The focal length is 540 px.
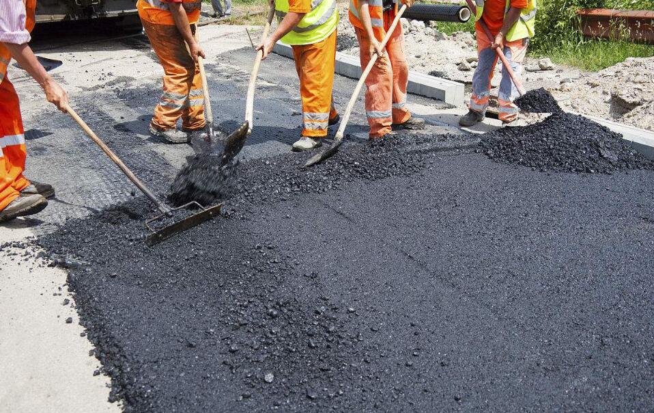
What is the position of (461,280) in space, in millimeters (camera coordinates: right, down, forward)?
(656, 357, 2605)

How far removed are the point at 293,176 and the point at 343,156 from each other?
49 cm

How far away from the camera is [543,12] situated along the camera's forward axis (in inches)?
283

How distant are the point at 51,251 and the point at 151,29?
80.9 inches

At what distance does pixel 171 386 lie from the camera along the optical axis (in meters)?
2.01

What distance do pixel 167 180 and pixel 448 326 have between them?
2.27 meters

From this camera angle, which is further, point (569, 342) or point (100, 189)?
point (100, 189)

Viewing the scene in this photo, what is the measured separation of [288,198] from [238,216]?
0.38 metres

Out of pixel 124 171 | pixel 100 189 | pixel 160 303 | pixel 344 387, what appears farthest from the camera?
pixel 100 189

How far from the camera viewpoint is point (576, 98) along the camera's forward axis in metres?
5.34

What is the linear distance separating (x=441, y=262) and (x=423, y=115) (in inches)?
107

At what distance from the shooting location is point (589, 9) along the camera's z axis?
6941mm

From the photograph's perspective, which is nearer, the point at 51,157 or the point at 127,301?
the point at 127,301

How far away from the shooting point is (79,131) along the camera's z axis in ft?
15.0

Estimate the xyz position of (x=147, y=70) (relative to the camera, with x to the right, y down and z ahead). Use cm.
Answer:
(-226, -171, 672)

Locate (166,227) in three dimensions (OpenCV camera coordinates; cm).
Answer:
(-85, 11, 286)

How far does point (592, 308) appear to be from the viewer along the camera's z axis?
241cm

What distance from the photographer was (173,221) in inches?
120

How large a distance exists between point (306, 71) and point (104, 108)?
2.34 m

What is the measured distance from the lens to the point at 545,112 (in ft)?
15.8

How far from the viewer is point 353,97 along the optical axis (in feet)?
12.6

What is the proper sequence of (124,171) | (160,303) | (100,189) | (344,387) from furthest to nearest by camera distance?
1. (100,189)
2. (124,171)
3. (160,303)
4. (344,387)

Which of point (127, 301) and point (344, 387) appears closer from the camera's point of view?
point (344, 387)
